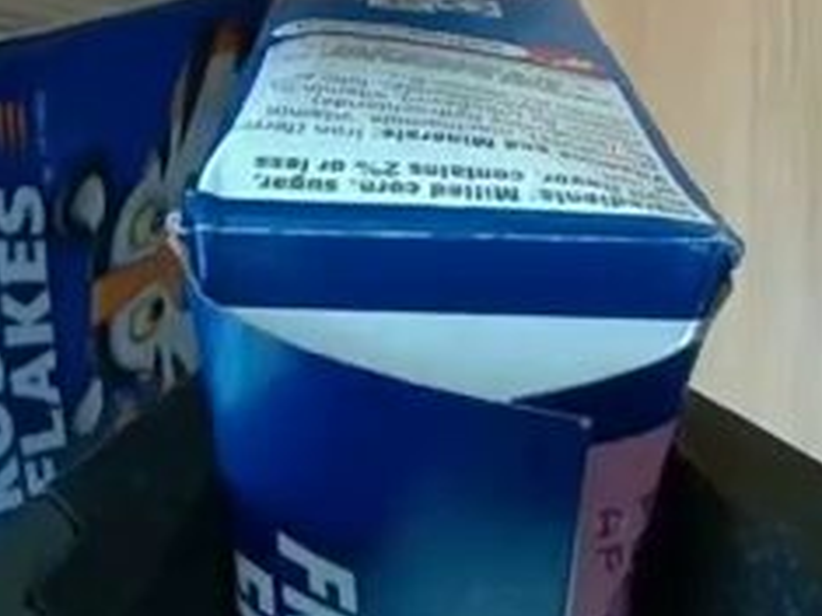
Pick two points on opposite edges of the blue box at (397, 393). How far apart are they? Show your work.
Actual span ≈ 3.2 cm
Edges: (208, 393), (683, 393)
Span in the image = 683 − 208 = 475 px
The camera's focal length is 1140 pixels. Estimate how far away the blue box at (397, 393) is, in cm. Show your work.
Depth = focal length × actual span ÷ span in the image = 1140 × 3.2 ÷ 475 = 7.7 cm
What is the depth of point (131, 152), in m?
0.136
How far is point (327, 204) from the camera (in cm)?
7.3
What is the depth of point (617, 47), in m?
0.332
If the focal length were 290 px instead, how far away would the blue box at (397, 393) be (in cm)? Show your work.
Depth = focal length × actual span ÷ span in the image = 290 × 3.2 ÷ 475 = 2.0 cm
